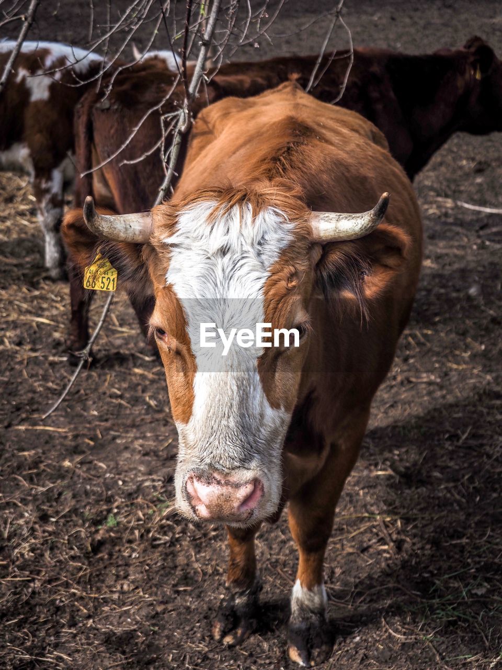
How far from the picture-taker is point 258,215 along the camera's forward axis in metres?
2.05

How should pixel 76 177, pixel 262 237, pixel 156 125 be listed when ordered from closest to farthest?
pixel 262 237 < pixel 156 125 < pixel 76 177

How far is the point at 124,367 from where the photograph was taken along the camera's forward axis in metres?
4.90

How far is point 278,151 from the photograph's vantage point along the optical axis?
2.53 meters

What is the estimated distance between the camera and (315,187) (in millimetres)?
2463

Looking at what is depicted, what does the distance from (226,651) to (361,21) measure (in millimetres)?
10267

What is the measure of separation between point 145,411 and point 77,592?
150 cm

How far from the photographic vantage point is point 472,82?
19.5ft

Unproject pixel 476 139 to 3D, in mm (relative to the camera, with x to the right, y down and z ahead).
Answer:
(2909, -2524, 8578)

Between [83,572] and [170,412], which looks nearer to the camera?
[83,572]

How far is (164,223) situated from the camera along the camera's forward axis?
214 cm

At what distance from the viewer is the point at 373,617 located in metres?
2.94

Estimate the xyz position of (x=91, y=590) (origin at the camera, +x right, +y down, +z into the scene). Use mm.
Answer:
(-751, 1200, 3119)

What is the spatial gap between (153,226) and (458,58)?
15.5ft

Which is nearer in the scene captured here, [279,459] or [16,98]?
[279,459]

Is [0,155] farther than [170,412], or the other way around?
[0,155]

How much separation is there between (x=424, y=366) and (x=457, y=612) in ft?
7.04

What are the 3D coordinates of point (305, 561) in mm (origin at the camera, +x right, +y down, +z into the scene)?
(234, 979, 2875)

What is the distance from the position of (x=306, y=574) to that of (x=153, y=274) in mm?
1524

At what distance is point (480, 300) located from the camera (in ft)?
18.2

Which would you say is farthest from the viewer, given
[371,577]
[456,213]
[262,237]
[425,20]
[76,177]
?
[425,20]

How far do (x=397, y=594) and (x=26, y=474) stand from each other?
2.15 m

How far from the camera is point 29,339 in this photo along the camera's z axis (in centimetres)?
520
